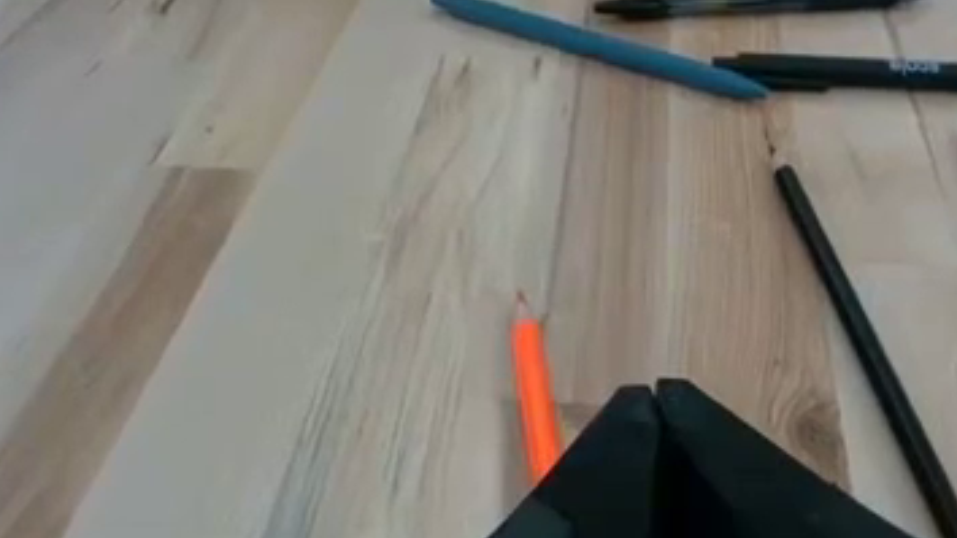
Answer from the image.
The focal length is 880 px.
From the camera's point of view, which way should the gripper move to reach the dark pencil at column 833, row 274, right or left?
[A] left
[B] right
B
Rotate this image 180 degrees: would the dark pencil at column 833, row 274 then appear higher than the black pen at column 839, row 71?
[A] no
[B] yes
B
